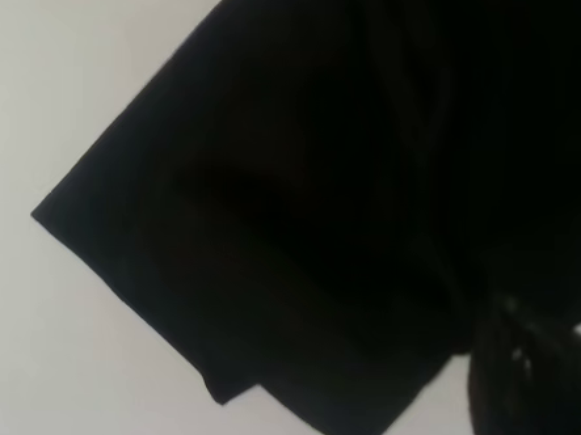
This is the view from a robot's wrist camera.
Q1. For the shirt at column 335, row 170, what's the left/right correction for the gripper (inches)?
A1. 1.8 inches to the right

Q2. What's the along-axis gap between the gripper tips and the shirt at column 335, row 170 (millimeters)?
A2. 127 millimeters

